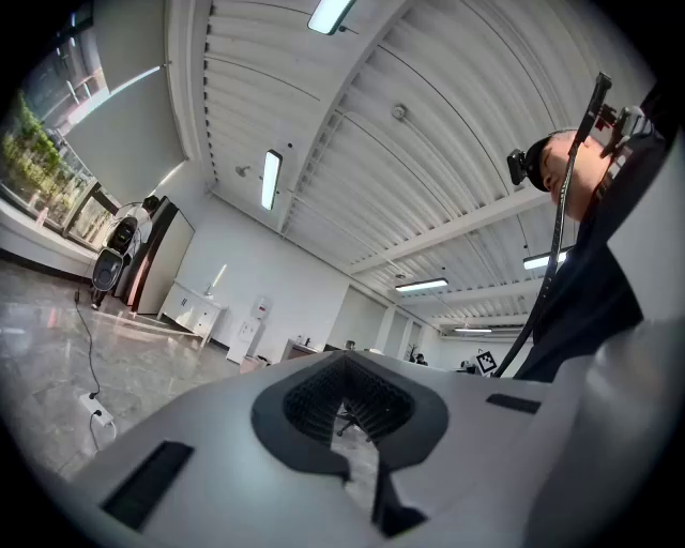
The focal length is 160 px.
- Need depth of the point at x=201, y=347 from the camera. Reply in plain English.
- Maybe 213 centimetres.
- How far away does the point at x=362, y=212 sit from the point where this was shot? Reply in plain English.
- Roughly 246 centimetres.
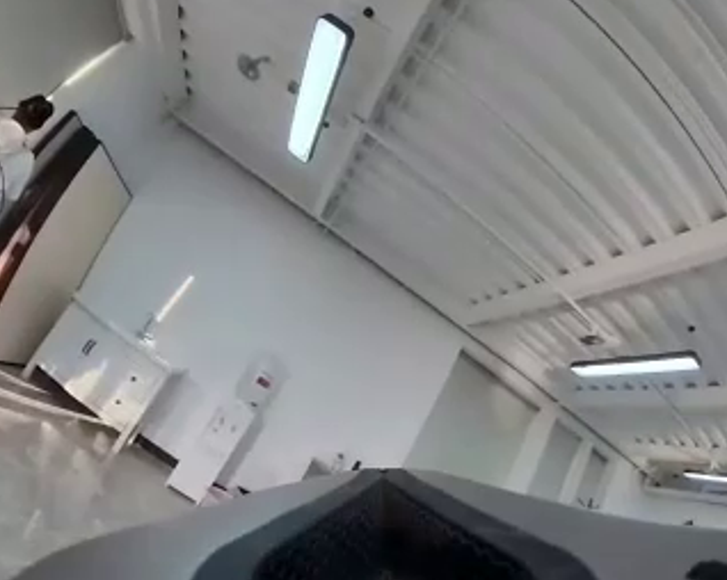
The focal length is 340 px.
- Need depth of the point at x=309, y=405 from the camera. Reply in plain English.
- Maybe 330 centimetres.
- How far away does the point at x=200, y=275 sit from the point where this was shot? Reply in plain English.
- Roughly 327 centimetres.
